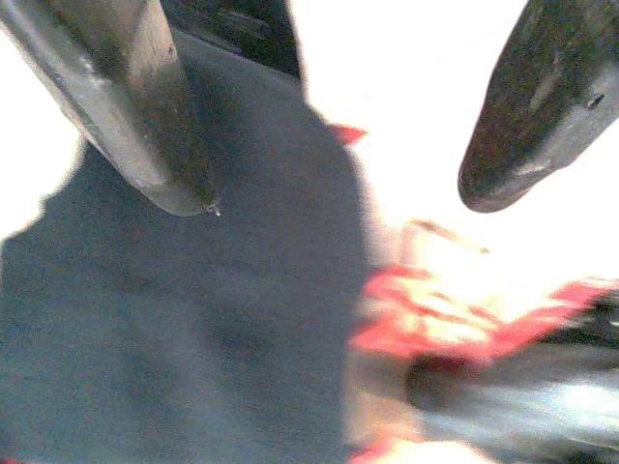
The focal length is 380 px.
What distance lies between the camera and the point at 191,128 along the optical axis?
0.078 meters

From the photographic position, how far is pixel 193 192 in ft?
0.274

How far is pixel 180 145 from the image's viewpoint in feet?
0.240

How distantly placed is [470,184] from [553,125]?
0.031 meters

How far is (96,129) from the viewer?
6.0 centimetres

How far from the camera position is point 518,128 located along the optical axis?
7.3cm

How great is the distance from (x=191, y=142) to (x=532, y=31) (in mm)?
67

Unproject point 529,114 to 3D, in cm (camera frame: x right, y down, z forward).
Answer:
(4.1, -2.3, 6.9)

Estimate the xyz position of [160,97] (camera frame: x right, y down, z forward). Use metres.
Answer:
(-0.025, -0.024, 0.064)

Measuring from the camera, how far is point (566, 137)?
0.065 m

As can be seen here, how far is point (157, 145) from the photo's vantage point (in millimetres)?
66

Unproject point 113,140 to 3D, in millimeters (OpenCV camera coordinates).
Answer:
(-32, -16, 62)

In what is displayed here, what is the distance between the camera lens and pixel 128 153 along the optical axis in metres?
0.065

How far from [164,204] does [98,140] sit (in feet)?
0.071

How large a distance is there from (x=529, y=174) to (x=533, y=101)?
0.56 inches

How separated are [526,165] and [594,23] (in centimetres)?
2.5

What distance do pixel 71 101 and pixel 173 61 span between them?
2.0 cm

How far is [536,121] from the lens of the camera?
0.221 ft
